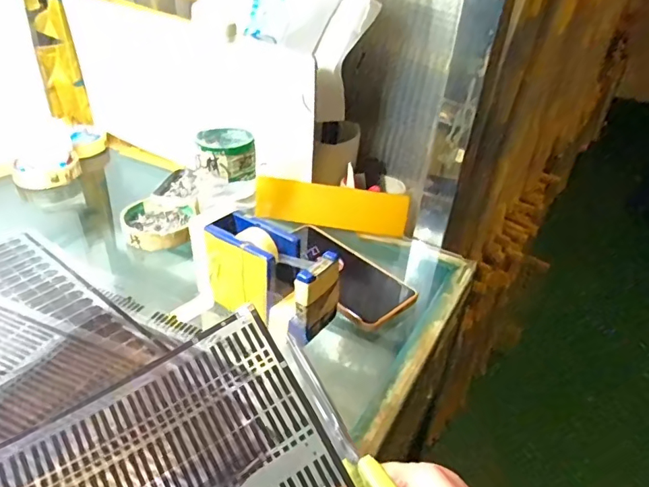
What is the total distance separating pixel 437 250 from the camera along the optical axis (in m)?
0.57

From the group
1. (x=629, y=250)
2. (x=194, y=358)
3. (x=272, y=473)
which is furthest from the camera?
(x=629, y=250)

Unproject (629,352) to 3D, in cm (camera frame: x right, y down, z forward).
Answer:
(94.8, 33.9, 150.8)

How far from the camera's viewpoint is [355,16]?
1.727ft

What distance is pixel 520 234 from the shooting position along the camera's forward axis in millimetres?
1219

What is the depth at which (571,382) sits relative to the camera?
1400 millimetres

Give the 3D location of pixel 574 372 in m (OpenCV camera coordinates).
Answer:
(0.761, 0.392, 1.474)

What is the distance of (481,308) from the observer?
1053 millimetres

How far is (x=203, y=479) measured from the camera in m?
0.34

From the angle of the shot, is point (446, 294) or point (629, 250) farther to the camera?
point (629, 250)

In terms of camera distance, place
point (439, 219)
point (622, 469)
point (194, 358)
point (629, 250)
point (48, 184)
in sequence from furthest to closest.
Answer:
point (629, 250), point (622, 469), point (48, 184), point (439, 219), point (194, 358)

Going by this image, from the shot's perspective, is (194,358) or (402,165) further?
(402,165)

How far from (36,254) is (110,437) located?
0.25 m

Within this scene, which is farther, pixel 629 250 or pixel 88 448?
pixel 629 250

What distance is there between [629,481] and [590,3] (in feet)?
3.85

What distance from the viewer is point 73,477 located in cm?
33.2

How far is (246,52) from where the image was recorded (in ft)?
1.89

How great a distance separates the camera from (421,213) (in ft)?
1.84

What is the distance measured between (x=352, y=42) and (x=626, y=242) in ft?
4.47

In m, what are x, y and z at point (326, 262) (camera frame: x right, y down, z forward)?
(0.002, 0.015, 0.390)

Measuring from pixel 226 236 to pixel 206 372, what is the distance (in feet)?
0.37

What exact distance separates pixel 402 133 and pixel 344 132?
0.08 metres

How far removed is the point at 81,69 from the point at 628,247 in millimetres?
1573
